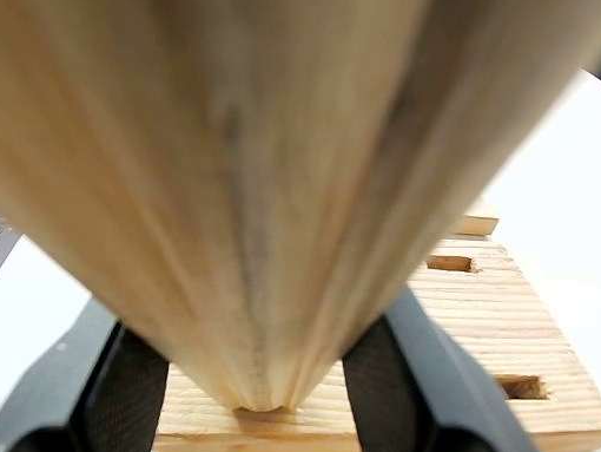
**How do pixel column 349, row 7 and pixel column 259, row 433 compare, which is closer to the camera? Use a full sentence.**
Of pixel column 349, row 7 and pixel column 259, row 433, nearest the camera position is pixel column 349, row 7.

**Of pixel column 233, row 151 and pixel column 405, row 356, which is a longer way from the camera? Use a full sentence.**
Comparing pixel column 233, row 151 with pixel column 405, row 356, the object at greater depth is pixel column 405, row 356.

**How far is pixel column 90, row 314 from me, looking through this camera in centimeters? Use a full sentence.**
Along the camera's viewing axis, pixel column 90, row 314 is 6.5 centimetres out.

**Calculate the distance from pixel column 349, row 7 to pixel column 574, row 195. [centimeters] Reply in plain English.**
Straight-line distance, pixel column 349, row 7 to pixel column 574, row 195: 38.0 centimetres.

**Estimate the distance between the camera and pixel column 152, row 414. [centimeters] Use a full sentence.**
The distance from the camera to pixel column 152, row 414 is 7.1 centimetres.

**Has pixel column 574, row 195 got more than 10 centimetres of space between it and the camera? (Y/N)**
Y

